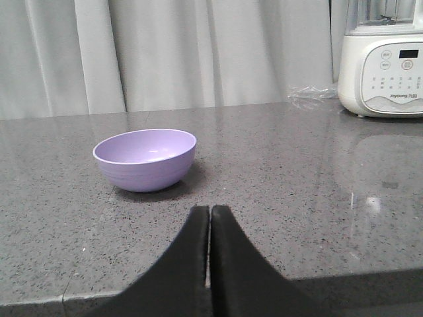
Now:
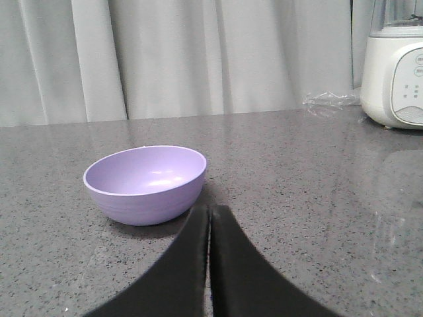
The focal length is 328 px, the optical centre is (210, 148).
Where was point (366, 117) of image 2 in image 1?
[344, 109]
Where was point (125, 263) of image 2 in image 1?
[129, 218]
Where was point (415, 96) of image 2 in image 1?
[381, 87]
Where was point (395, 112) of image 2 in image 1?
[365, 102]
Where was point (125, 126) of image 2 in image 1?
[125, 117]
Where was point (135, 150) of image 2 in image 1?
[135, 133]
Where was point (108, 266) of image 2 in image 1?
[115, 221]
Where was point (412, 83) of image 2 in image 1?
[379, 76]
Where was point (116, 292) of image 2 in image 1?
[123, 238]
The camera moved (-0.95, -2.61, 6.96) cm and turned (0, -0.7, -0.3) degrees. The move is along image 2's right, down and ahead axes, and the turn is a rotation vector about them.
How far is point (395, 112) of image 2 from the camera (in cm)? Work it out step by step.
Same point in image 1: (365, 102)
Lens distortion: small
Corrected for the turn = (365, 102) rotated by (0, 0.7, 0.3) degrees = (370, 103)
Parallax in x = 370 - 395 = -25 px
Pixels from centre = 370 - 210 = 160 px
Depth = (focal length * move right - pixels from centre * move ahead) / parallax = (328 * (-0.95) - 160 * 6.96) / (-25) = (-311.6 - 1113.6) / (-25) = -1425.2 / (-25) = 57.0 cm
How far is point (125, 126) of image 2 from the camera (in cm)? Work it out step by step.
Same point in image 1: (125, 117)
Lens distortion: small
Corrected for the turn = (125, 117) rotated by (0, 0.7, 0.3) degrees = (129, 117)
Parallax in y = 117 - 126 = -9 px, too small to triangulate
Depth ≈ 74.3 cm
